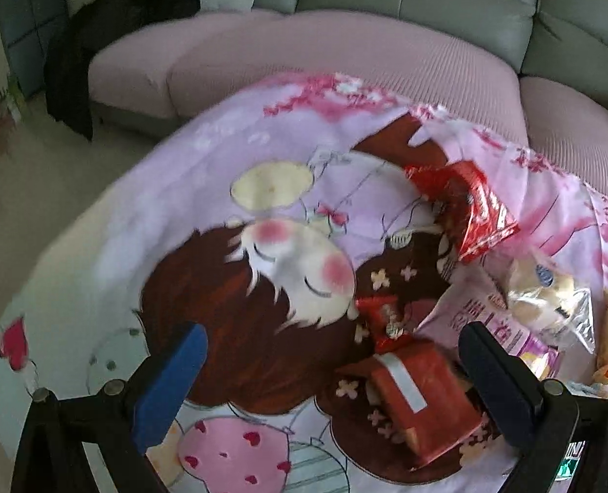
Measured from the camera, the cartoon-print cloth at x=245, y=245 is 20.8 cm away.
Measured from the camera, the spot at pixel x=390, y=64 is 44.0 cm away.
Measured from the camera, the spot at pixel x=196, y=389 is 15.3 cm away.
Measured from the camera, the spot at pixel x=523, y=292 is 13.0 cm away.
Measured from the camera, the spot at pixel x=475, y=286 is 15.8 cm away.
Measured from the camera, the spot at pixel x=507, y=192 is 24.0 cm away.
